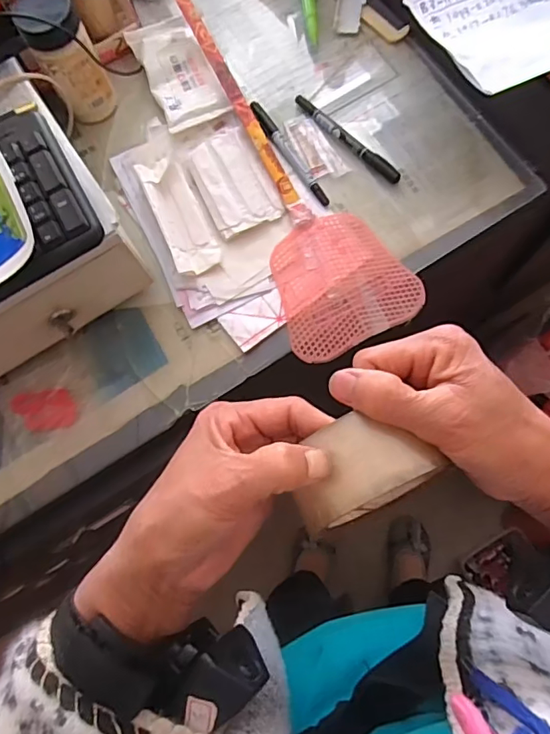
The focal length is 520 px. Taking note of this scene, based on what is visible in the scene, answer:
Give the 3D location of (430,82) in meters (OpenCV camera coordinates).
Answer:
(0.160, -0.292, 0.535)

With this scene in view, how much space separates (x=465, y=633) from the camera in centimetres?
31.4

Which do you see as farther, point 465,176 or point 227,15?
point 227,15

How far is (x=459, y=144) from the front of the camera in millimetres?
516

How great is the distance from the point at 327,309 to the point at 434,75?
0.913 feet

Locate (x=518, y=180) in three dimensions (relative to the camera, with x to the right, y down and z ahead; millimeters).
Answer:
(235, -180, 501)

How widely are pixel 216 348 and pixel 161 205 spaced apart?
0.483 ft

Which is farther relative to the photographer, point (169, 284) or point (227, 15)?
point (227, 15)

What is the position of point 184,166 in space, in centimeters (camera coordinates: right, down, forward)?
(-8.9, -19.9, 51.6)

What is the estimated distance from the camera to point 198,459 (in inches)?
9.80

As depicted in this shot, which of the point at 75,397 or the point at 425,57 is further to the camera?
the point at 425,57

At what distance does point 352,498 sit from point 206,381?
259 mm

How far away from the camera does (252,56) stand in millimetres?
563

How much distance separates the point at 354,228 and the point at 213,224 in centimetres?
13.5

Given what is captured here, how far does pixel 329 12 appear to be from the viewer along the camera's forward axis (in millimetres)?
557

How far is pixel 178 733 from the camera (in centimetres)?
24.4

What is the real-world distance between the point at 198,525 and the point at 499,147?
47.5cm

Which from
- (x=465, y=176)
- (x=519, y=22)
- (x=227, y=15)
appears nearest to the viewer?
(x=519, y=22)

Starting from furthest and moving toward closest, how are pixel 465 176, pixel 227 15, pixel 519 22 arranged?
1. pixel 227 15
2. pixel 465 176
3. pixel 519 22

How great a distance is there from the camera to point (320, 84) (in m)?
0.547

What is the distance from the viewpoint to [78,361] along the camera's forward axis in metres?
0.494

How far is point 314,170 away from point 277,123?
2.59 inches

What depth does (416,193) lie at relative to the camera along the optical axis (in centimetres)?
51.2
